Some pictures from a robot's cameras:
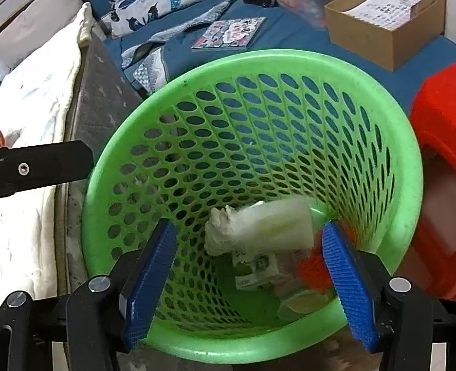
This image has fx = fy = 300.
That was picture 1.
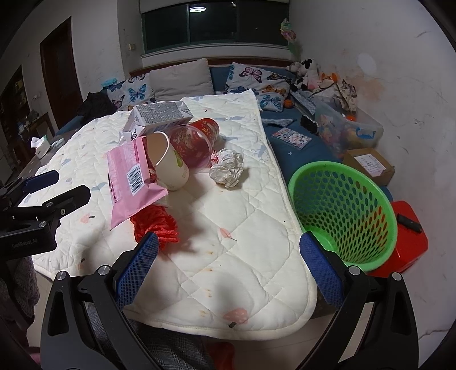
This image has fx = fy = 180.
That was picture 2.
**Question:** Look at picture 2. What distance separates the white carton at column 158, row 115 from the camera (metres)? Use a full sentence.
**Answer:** The camera depth at the white carton at column 158, row 115 is 0.233 m.

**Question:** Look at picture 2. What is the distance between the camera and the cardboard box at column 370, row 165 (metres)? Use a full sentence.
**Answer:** The cardboard box at column 370, row 165 has a depth from the camera of 0.709 m.

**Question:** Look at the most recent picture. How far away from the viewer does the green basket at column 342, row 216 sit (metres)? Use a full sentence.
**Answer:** Looking through the camera, the green basket at column 342, row 216 is about 0.421 m away.

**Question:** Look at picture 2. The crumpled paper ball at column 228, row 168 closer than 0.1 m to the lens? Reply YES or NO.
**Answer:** NO

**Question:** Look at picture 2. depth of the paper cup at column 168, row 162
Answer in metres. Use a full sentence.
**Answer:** The image puts the paper cup at column 168, row 162 at a depth of 0.217 m.

